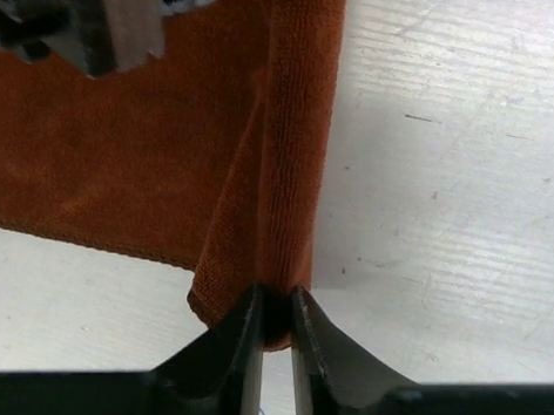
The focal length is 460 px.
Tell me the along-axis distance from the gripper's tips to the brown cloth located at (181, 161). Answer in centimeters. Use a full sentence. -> The forward offset of the brown cloth located at (181, 161) from the gripper's fingertips along the tool axis is 6.2 centimeters.
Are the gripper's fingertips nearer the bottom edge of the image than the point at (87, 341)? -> No.
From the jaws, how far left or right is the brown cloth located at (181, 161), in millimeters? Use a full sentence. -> The lateral offset of the brown cloth located at (181, 161) from the gripper fingertips is 39 millimeters left.
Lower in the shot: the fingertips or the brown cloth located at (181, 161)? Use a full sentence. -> The fingertips are lower in the shot.
